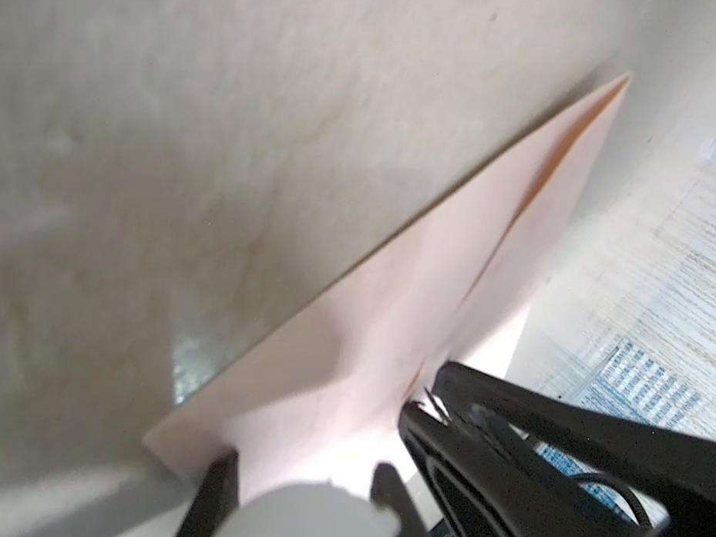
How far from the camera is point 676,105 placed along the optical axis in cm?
17.6

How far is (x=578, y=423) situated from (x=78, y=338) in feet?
0.41

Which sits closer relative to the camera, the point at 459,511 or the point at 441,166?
the point at 441,166

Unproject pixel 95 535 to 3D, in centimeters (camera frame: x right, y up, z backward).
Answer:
(-4.2, -3.9, -8.5)

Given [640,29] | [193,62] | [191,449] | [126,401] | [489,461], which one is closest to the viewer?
[193,62]

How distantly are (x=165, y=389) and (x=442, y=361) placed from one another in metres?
0.11

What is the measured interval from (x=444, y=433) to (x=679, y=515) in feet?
0.17

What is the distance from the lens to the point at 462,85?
7.6 cm

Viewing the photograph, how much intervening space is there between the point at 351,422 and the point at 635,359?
695 millimetres

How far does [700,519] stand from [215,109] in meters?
0.13

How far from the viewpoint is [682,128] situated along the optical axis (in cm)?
20.6

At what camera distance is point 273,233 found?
68 millimetres

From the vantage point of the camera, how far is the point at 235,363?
0.08 metres

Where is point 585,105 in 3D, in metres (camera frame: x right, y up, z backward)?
(0.045, 0.032, -0.108)

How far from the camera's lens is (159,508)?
94 millimetres

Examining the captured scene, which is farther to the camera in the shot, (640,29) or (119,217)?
(640,29)

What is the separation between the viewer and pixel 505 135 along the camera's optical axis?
97 mm

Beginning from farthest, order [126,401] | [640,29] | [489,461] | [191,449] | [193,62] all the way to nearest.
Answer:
[489,461] → [640,29] → [191,449] → [126,401] → [193,62]

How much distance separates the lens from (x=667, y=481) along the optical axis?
13.0 centimetres

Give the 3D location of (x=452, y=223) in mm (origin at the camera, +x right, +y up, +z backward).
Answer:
(18, 9, -104)

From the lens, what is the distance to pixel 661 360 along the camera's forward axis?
2.333 ft

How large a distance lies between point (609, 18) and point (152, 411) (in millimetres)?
100

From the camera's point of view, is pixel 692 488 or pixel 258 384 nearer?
pixel 258 384
